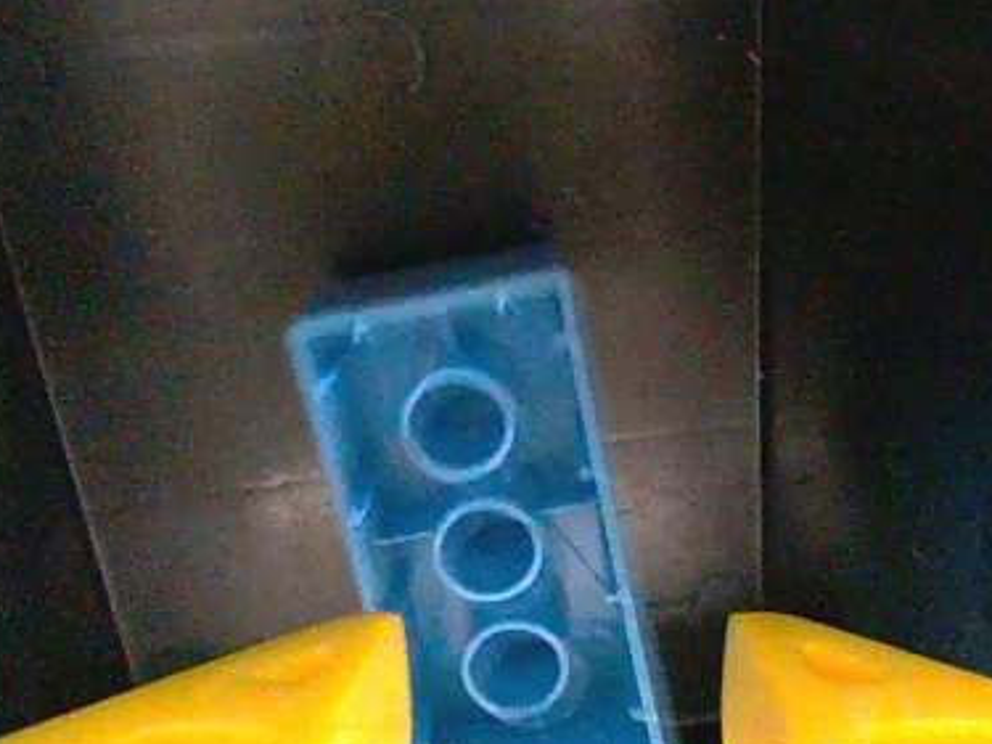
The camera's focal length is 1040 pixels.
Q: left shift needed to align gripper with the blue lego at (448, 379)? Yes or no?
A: yes
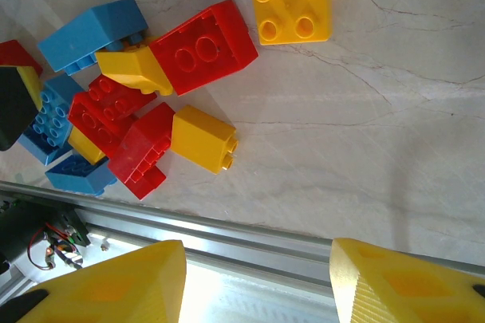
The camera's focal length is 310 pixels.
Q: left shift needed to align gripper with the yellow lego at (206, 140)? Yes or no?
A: yes
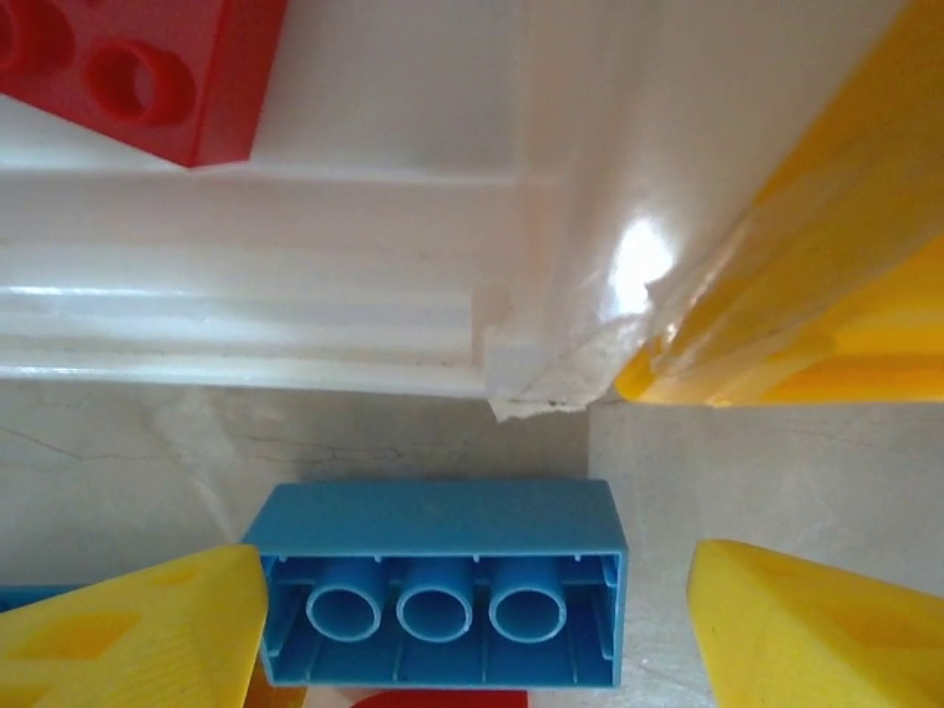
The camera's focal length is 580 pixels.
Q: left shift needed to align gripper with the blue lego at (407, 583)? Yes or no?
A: yes
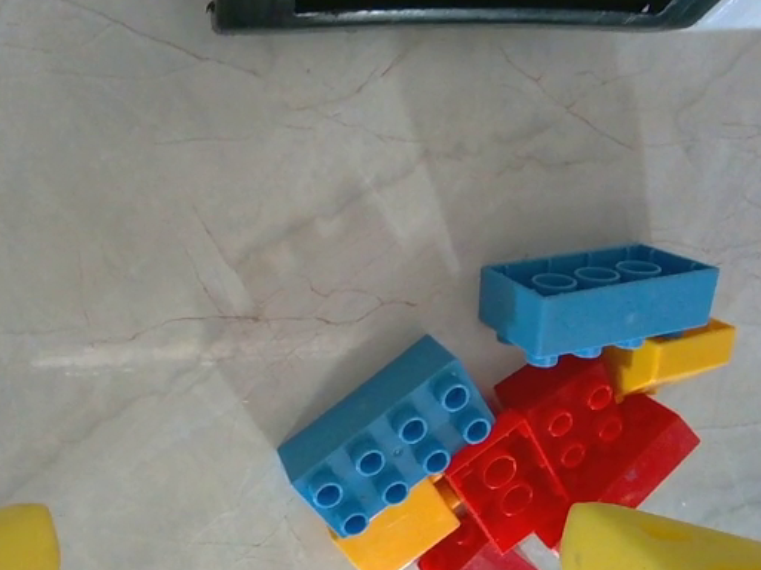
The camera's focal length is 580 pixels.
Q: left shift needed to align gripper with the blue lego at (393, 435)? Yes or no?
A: no
